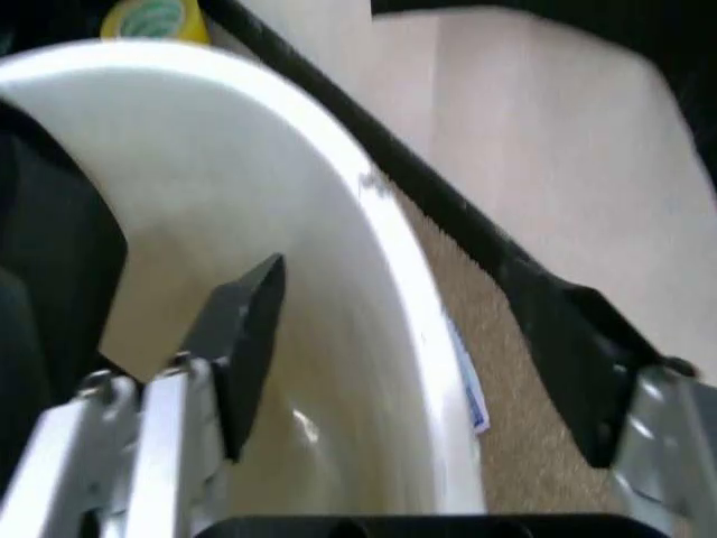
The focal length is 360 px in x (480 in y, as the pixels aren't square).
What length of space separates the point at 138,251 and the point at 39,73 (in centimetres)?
6.7

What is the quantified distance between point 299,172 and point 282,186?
1.4cm

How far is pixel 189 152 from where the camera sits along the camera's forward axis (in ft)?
0.510

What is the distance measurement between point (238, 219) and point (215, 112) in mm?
40

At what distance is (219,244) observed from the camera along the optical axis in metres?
0.182

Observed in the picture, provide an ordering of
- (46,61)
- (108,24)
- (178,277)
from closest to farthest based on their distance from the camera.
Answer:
(46,61) < (178,277) < (108,24)

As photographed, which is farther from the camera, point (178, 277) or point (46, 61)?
point (178, 277)

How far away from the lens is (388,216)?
0.111 metres

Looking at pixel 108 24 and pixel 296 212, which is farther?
pixel 108 24

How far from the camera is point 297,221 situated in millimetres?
153

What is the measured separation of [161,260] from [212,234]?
1.25 inches

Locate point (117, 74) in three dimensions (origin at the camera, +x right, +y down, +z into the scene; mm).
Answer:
(-91, -56, 139)

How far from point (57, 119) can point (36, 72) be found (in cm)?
1.4

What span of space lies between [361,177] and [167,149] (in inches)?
3.65

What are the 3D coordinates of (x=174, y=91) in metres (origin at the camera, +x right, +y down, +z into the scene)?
(-0.069, -0.052, 0.140)

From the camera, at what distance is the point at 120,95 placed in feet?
0.469

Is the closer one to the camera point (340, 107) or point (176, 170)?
point (176, 170)

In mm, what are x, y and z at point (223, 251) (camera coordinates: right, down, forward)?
(-66, -7, 184)

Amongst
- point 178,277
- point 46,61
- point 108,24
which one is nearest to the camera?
point 46,61

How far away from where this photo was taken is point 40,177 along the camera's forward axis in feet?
0.470

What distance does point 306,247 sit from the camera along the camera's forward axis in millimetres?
158

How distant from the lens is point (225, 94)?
0.445ft

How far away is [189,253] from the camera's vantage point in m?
0.186
